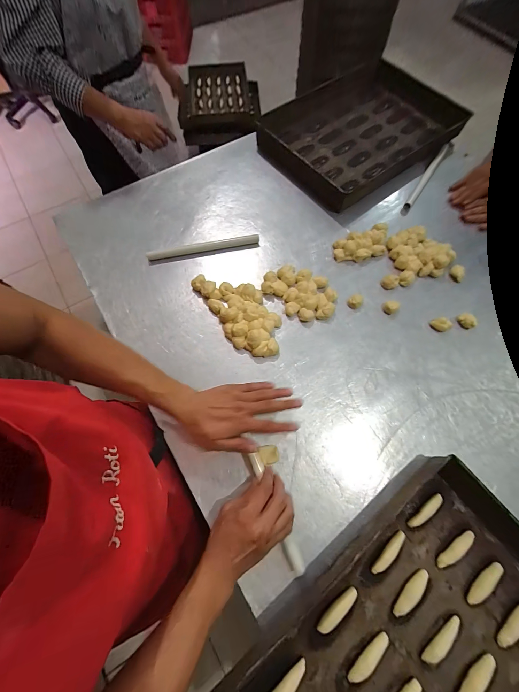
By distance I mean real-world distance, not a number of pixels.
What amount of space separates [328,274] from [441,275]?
0.27 metres

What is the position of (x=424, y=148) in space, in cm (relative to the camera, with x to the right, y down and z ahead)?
(46.3, -55.4, 76.4)

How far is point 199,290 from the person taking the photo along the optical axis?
621 mm

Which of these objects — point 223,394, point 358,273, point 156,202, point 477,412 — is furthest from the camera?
point 156,202

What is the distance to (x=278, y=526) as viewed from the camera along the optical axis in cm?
40.7

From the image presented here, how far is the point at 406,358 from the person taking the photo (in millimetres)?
579

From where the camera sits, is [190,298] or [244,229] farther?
[244,229]

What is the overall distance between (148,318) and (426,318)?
0.63 metres

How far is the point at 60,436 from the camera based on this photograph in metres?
0.23

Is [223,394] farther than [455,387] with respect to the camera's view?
No

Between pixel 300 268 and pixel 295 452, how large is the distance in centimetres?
42.3

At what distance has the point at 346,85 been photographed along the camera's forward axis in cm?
88.4

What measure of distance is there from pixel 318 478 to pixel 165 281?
53.5 centimetres

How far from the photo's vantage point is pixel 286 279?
2.038 feet

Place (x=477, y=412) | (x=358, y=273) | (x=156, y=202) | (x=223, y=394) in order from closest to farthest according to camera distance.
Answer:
(x=223, y=394) → (x=477, y=412) → (x=358, y=273) → (x=156, y=202)

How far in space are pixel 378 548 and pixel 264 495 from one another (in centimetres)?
22.0

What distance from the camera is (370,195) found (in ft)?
2.43

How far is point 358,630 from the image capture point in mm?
409

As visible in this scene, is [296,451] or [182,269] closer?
[296,451]

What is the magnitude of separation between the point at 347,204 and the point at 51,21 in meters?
0.86

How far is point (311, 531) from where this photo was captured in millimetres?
461

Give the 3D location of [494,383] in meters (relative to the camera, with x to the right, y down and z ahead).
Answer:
(0.486, 0.077, 0.562)

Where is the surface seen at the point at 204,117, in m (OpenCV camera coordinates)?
(-0.353, -1.462, 1.739)
